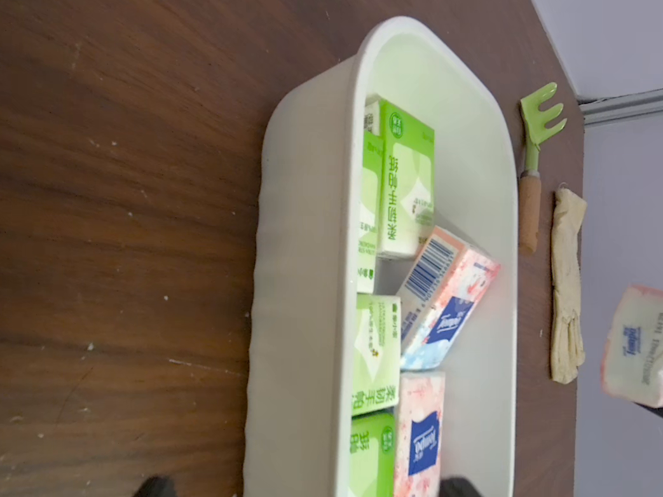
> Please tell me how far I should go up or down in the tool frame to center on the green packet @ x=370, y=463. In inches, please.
You'd move 3.6 inches down.
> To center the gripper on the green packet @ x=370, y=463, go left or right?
Right, judging by the image.
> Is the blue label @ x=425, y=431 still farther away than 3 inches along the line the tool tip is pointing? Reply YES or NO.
YES
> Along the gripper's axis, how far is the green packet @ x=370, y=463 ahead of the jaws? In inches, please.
Around 2.8 inches forward.
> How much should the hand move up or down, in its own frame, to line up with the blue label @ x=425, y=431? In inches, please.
Move the gripper 4.4 inches down.
